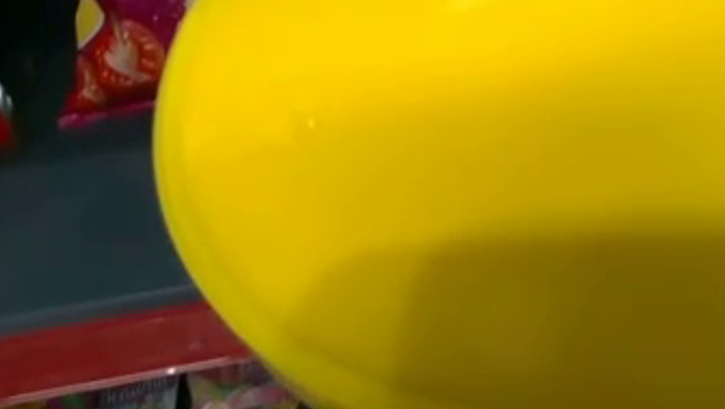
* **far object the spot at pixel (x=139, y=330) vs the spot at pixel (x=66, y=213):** The spot at pixel (x=66, y=213).
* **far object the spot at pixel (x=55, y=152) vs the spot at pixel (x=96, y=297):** The spot at pixel (x=55, y=152).
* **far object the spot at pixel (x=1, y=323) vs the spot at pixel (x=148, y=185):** The spot at pixel (x=148, y=185).
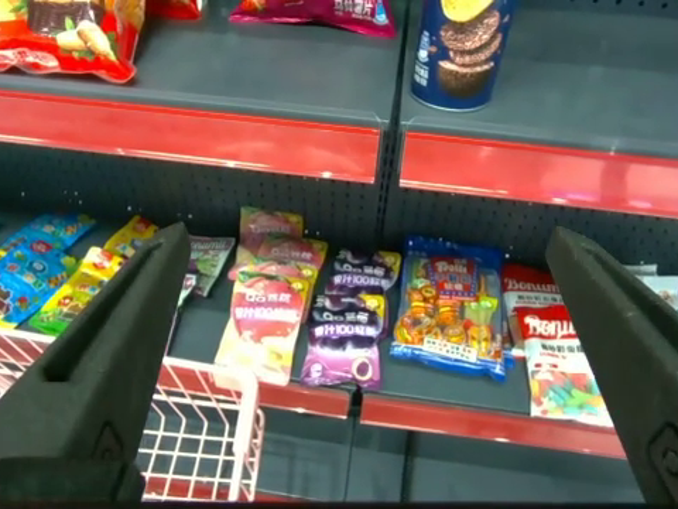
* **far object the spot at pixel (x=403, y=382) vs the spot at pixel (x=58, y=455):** The spot at pixel (x=403, y=382).
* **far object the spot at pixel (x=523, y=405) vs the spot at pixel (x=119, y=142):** The spot at pixel (x=523, y=405).
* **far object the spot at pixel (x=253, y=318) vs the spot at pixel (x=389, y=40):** The spot at pixel (x=253, y=318).
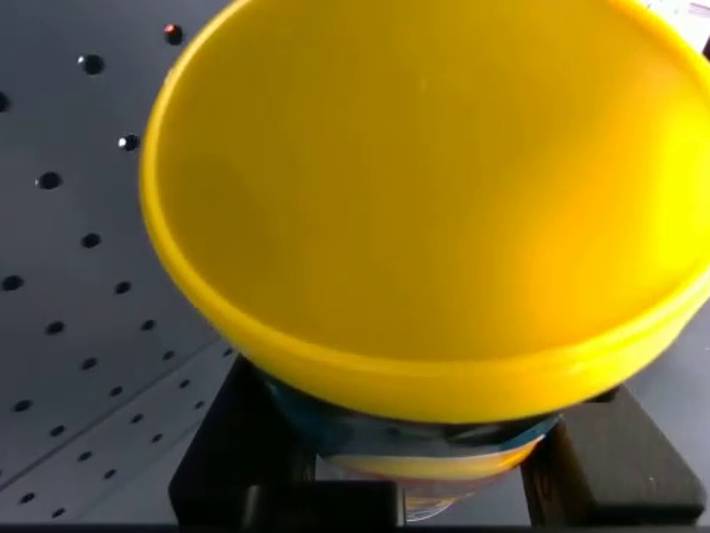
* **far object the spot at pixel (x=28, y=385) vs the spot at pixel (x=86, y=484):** The spot at pixel (x=86, y=484).
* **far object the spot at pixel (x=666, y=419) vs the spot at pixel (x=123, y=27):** The spot at pixel (x=666, y=419).
